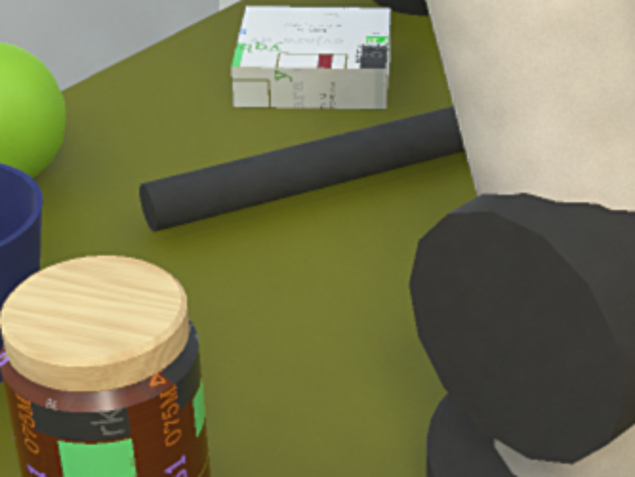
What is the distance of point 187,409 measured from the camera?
0.56 meters

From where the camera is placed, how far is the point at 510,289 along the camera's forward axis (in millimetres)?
505

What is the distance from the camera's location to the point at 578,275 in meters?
0.48

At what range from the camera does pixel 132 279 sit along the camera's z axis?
565 millimetres

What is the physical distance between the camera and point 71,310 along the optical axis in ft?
1.81

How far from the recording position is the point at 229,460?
2.075 feet

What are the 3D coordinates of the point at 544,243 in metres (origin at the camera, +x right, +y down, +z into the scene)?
(0.072, 0.001, 0.484)

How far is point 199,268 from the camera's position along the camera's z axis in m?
0.75

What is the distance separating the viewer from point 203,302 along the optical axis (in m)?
0.73

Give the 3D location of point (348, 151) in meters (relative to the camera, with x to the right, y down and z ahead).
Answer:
(0.016, -0.045, 0.797)

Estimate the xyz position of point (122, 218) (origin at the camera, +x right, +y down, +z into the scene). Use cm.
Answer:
(-9.9, -1.0, 79.0)

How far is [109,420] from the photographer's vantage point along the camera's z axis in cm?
53.7
